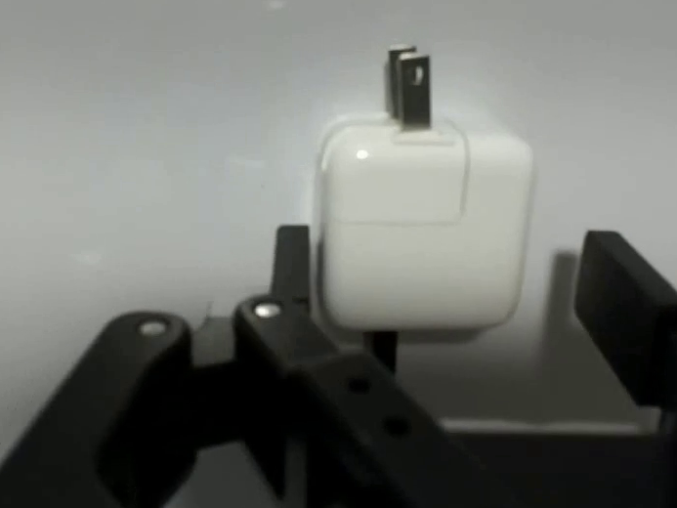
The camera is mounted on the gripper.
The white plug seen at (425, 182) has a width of 48 mm.
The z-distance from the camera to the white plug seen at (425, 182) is 158 mm.
